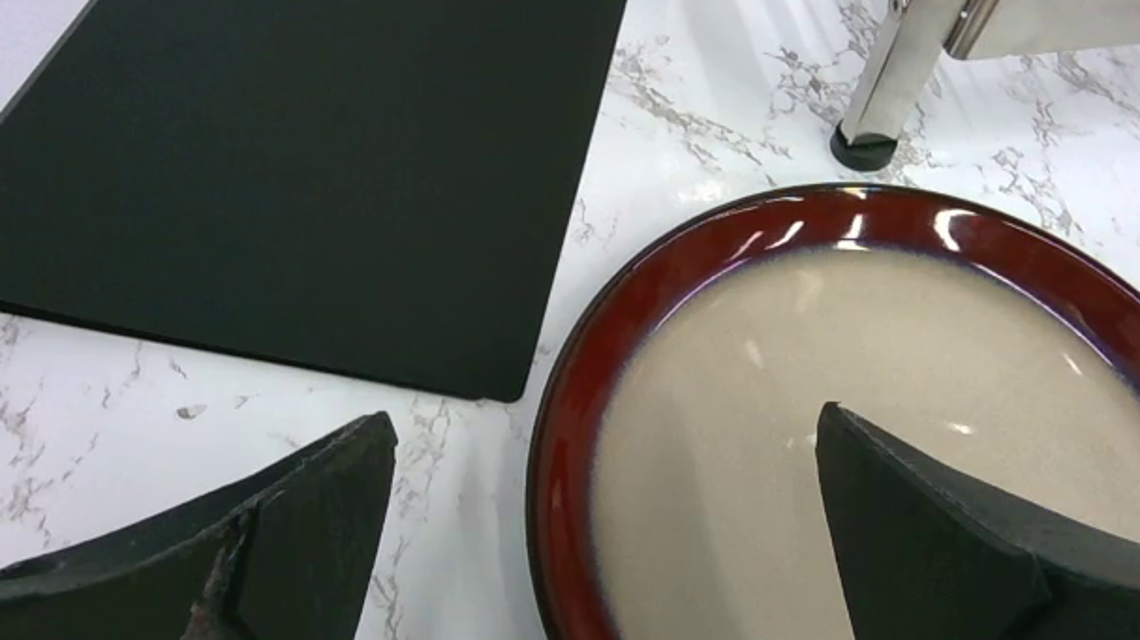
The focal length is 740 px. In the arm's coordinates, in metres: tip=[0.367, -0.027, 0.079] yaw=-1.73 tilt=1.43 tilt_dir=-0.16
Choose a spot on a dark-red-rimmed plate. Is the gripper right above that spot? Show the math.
Dark-red-rimmed plate: at (1041, 325)
Spot straight below the gripper: (605, 516)
Gap right in the picture: about 0.138 m
Gap up in the picture: about 0.062 m
Picture right, in the arm's axes = (cos(yaw), sin(yaw)) = (cos(-1.73), sin(-1.73)) = (-0.159, -0.987)
Picture up, in the arm's axes = (-sin(yaw), cos(yaw)) = (0.987, -0.159)
Move = gap right * picture right + gap up * picture up = 0.138 * (-0.159, -0.987) + 0.062 * (0.987, -0.159) = (0.039, -0.146) m
Goal = tip + move = (0.367, -0.027) + (0.039, -0.146) = (0.406, -0.173) m
Distance to move = sqrt(0.039^2 + (-0.146)^2) = 0.151 m
Lined up (within 0.02 m)? 0.151 >= 0.02, so no
